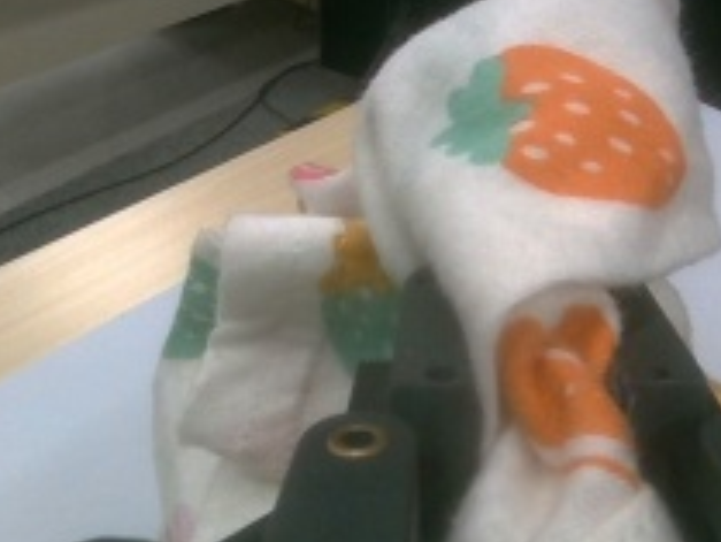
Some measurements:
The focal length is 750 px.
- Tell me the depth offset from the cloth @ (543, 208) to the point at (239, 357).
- About 40mm.
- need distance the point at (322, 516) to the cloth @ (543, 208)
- About 46mm.
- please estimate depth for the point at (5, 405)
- About 340mm.
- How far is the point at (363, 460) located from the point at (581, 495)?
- About 20mm.
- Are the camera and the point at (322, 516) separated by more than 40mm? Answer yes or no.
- Yes.
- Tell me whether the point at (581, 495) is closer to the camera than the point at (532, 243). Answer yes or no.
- Yes.
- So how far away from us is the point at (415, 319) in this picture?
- About 91mm.
